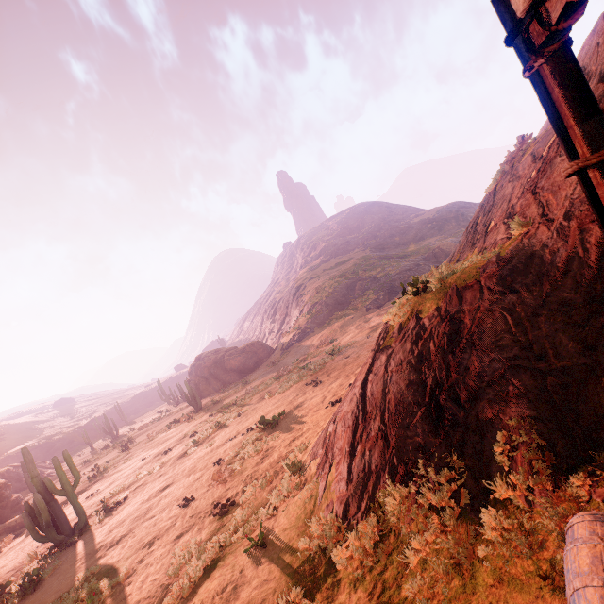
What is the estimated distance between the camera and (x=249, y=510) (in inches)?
285

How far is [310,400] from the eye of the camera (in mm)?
13461

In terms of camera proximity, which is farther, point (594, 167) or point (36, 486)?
point (36, 486)

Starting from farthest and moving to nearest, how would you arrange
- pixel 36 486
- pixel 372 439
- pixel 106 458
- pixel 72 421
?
pixel 72 421, pixel 106 458, pixel 36 486, pixel 372 439

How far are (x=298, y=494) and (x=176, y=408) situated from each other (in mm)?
39260

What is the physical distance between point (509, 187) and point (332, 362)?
13.2 m

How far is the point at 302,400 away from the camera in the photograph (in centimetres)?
1413

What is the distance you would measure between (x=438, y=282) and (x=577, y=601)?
16.7 ft

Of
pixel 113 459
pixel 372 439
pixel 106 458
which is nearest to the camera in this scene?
pixel 372 439

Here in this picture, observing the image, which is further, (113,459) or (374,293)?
(374,293)

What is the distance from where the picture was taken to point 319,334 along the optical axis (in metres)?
33.4

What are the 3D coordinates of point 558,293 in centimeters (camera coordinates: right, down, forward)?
(390, -14, 459)

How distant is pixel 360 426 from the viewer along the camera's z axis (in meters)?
5.83

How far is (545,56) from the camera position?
7.66 ft

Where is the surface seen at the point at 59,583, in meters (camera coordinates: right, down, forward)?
(-6.76, 7.87, 8.44)

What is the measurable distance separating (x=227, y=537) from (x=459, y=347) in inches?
246

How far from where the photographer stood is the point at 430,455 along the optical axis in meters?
4.69

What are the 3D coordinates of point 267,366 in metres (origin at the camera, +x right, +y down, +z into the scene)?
(-3.87, 7.26, 33.91)

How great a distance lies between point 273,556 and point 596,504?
488 cm

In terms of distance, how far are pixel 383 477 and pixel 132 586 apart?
247 inches

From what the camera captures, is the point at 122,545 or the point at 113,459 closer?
the point at 122,545

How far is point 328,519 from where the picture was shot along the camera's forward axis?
5336mm

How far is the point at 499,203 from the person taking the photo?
8.72 metres
